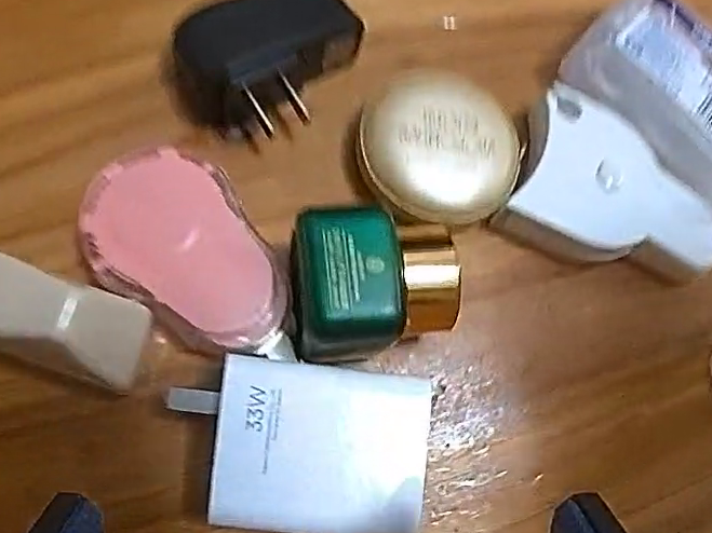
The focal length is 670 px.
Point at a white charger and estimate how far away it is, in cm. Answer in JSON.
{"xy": [320, 458], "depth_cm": 16.3}
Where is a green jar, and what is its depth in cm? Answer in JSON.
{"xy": [356, 285], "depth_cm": 16.2}
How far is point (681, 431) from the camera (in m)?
0.20
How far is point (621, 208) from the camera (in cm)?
19.6
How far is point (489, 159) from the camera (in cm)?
19.6
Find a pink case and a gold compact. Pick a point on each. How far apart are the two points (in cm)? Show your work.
Pink case: pixel (179, 253), depth ≈ 18.1 cm
Gold compact: pixel (439, 147), depth ≈ 19.5 cm
Difference in the image plane ≈ 8.2 cm
Depth difference = 19.5 - 18.1 = 1.4 cm
Straight-line distance = √(difference in the image plane² + depth difference²) = √(8.2² + 1.4²) = 8.3 cm
